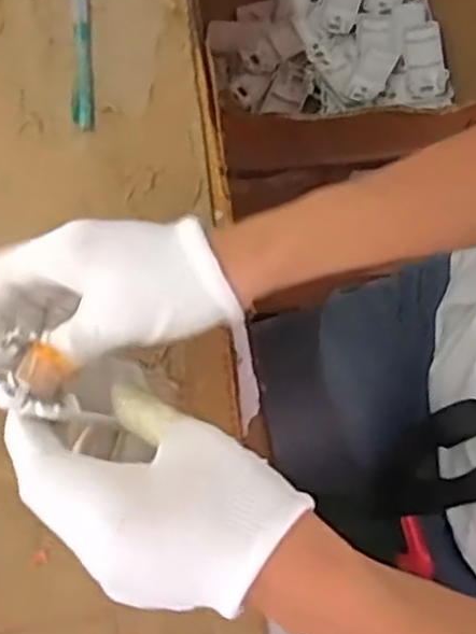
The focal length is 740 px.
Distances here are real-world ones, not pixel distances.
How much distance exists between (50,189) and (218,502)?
25.7cm

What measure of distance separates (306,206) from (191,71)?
7.42 inches

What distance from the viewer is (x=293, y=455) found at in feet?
2.043

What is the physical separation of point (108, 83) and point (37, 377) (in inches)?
9.50

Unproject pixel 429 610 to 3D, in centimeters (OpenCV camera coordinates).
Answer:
(8.9, 13.2, 35.2)

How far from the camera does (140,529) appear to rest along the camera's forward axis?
1.075ft

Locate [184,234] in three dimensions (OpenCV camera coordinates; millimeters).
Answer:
(-26, -43, 368)

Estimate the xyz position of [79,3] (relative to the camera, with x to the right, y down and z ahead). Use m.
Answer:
(-0.114, -0.227, 0.515)

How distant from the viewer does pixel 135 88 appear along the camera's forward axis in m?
0.510

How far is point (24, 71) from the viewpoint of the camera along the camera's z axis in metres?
0.512

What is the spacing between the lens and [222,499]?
33.3 cm

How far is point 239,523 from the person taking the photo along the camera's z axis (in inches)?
12.99

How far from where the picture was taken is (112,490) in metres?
0.334

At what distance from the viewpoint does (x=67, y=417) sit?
362mm

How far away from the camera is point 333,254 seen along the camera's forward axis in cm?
39.8
